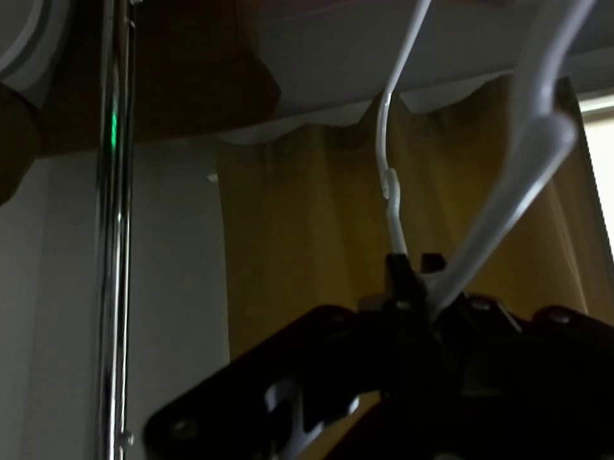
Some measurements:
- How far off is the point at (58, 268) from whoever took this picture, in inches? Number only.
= 60.9
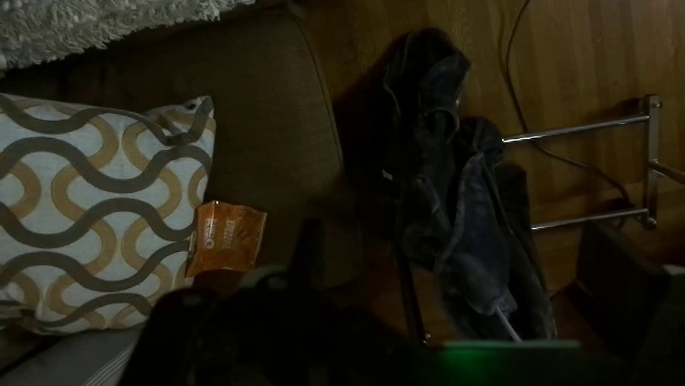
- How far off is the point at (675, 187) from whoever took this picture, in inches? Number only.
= 52.5
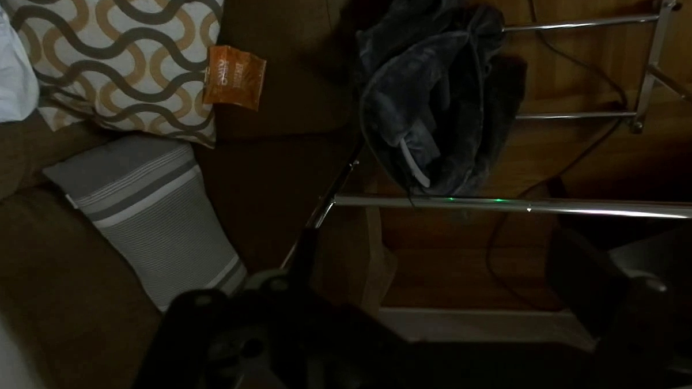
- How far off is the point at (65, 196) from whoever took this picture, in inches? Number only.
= 42.5
